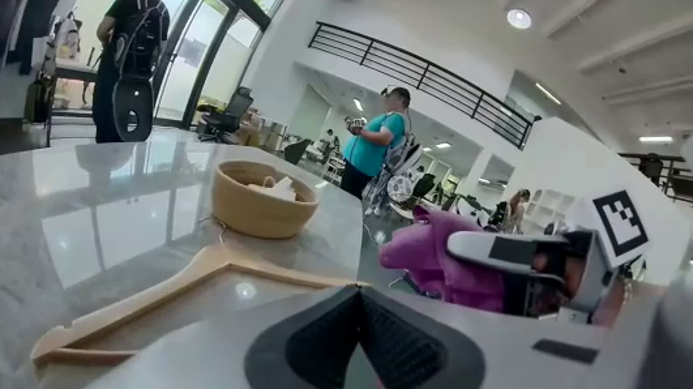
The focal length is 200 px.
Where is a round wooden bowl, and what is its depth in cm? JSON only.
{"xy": [264, 197], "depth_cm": 31.4}
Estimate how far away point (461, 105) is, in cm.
430.0
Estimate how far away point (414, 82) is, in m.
4.38
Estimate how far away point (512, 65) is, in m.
3.91
